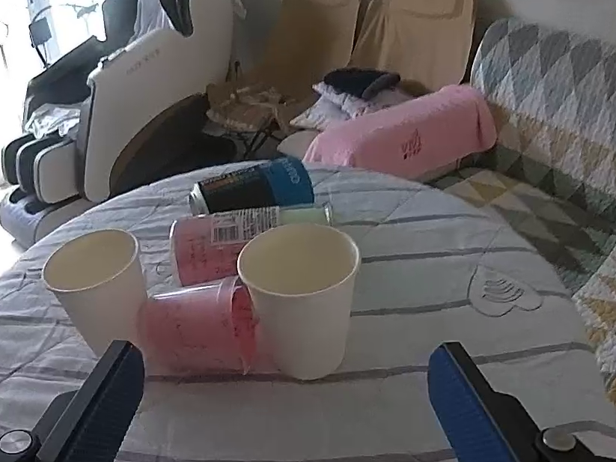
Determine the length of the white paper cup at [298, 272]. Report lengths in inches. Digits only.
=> 3.7
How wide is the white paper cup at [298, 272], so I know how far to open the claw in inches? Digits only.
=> 2.3
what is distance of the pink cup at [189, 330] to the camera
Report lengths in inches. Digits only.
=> 11.0
